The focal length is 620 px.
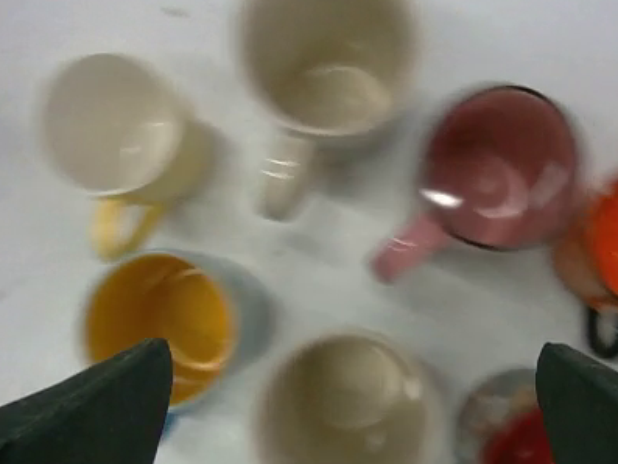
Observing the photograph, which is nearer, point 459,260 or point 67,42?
point 459,260

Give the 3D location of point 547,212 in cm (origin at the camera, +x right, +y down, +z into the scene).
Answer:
(12.6, -1.0, 31.4)

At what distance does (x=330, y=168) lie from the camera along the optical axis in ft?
1.43

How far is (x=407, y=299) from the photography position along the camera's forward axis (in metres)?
0.42

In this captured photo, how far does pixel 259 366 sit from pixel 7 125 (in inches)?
9.80

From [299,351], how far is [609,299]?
0.608 feet

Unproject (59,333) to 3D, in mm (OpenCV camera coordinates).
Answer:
(-176, 73, 447)

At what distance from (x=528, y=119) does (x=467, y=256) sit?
0.405ft

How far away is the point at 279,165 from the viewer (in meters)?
0.32

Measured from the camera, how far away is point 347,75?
1.427ft

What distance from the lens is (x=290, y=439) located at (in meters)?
0.34

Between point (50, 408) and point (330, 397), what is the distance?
13.24 inches

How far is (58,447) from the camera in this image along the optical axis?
0.09m

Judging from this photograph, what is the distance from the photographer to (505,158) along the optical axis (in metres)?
0.40

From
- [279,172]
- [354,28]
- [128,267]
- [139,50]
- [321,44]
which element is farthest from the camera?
[139,50]

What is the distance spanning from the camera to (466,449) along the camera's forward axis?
0.41 meters

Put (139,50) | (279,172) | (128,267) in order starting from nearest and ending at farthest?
(279,172), (128,267), (139,50)

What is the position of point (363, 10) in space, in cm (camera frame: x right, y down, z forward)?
(3.1, -12.2, 34.6)

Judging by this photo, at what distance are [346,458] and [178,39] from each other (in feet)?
1.01

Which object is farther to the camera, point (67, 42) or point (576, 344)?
point (67, 42)

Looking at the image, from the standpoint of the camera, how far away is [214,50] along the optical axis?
1.477 ft

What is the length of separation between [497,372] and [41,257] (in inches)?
13.12

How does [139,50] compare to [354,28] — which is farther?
[139,50]
